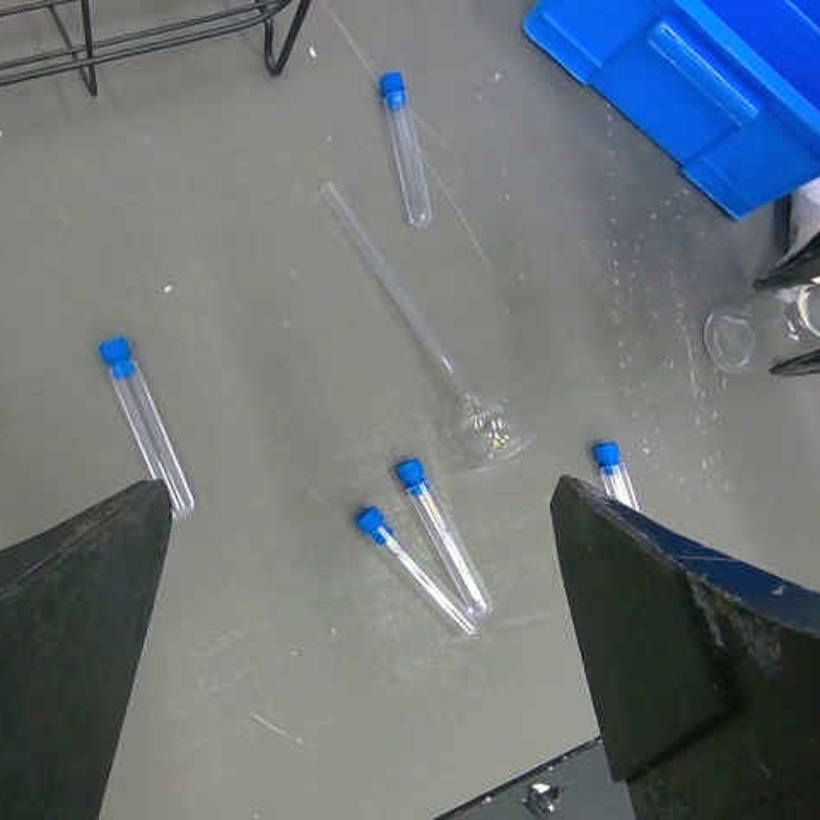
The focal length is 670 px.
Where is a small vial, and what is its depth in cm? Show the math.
Pixel: (115, 351)
Edges: (110, 340), (186, 516)
Apparent size = √((186 - 110)² + (516 - 340)²) = 192 px
Real size ≈ 8.8 cm
Distance from the camera = focal length × real size / apparent size = 670 × 8.8 / 192 = 30.7 cm
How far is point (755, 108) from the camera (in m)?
0.356
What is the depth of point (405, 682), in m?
0.327
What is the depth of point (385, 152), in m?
0.369
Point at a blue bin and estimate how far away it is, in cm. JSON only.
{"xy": [764, 93], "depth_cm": 34.7}
